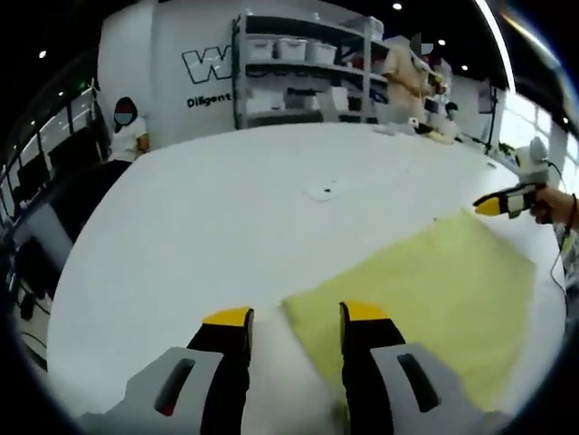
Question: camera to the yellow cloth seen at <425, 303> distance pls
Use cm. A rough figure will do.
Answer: roughly 13 cm

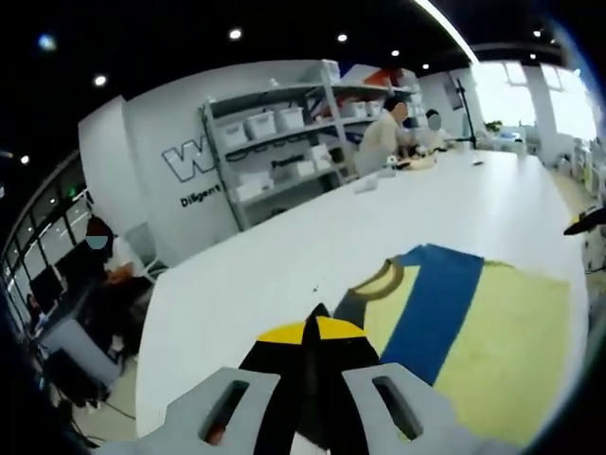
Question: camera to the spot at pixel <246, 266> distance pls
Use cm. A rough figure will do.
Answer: roughly 59 cm

